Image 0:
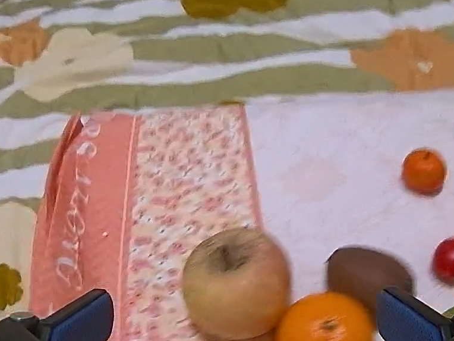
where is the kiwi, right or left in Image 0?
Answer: Right.
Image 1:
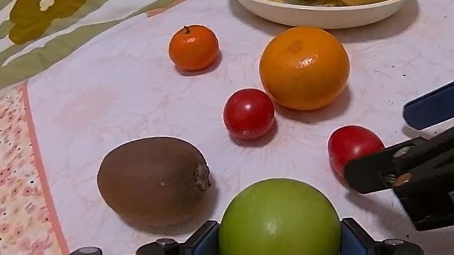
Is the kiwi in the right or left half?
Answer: Left.
